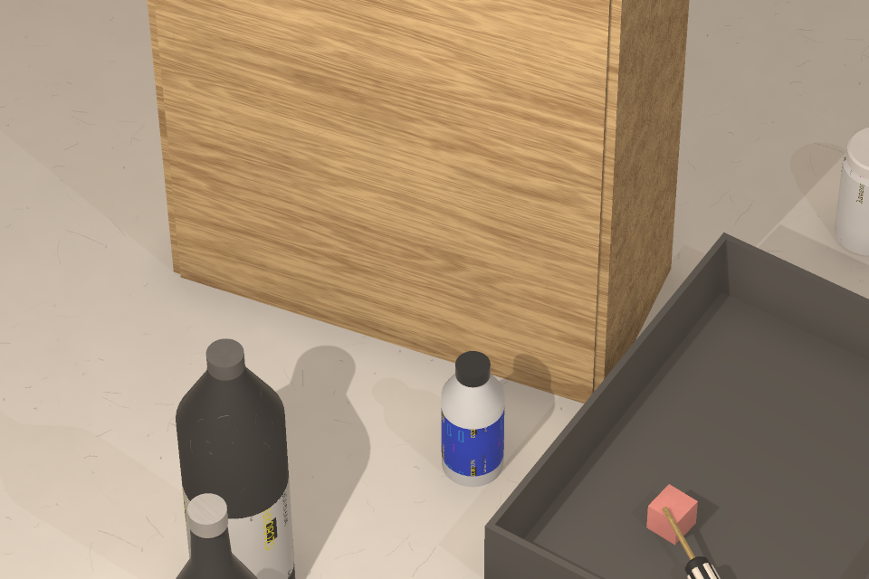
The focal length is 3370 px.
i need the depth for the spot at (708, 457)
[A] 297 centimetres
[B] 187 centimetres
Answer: A
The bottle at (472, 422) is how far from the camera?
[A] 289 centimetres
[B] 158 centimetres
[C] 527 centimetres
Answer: A
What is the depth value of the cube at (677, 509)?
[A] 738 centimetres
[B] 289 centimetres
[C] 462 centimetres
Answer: B
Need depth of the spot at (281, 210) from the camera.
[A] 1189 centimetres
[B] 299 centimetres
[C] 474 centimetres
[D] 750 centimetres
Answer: B
